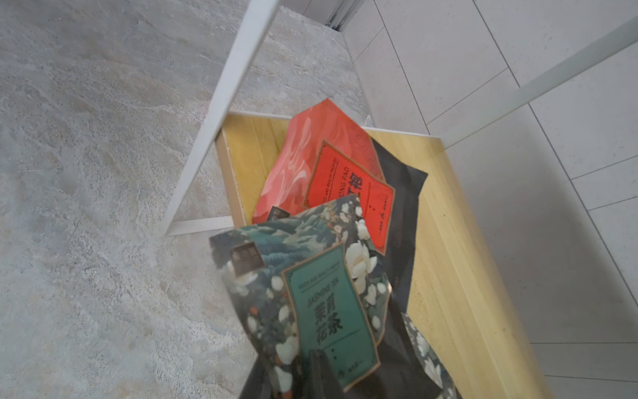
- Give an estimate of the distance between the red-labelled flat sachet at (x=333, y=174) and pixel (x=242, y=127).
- 49 millimetres
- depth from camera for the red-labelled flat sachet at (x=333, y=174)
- 130 millimetres
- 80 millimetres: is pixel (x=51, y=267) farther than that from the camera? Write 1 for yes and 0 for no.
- 1
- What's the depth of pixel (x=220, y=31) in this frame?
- 387 millimetres
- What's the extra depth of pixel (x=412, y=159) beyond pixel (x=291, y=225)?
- 102 millimetres
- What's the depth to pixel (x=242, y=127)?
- 125 millimetres
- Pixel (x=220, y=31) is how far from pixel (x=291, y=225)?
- 394 millimetres
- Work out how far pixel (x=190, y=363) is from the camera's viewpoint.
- 205 millimetres
